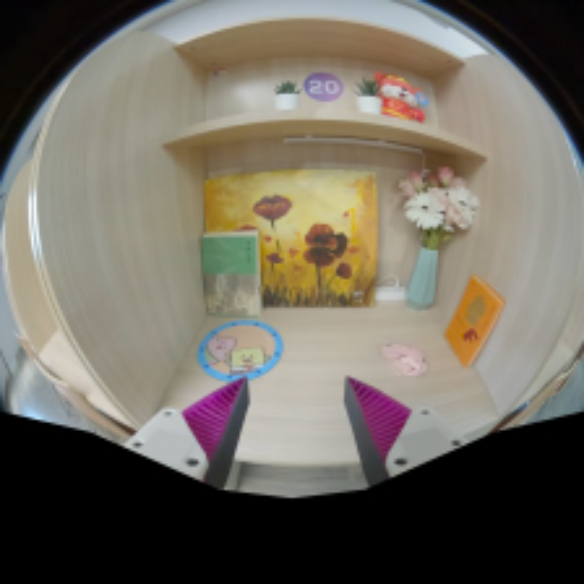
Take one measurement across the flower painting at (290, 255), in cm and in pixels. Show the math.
True span ≈ 39.2 cm
Endpoints: (290, 170), (290, 306)
Span in the image = 306 − 170 = 136 px
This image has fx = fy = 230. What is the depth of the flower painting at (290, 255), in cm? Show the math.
Depth = focal length × true span / span in the image = 230 × 39.2 / 136 = 66.3 cm
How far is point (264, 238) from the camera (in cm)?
63.0
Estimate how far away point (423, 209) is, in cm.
47.9
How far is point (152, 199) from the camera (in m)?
0.37
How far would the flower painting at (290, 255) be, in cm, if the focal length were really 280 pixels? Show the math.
Depth = focal length × true span / span in the image = 280 × 39.2 / 136 = 80.7 cm
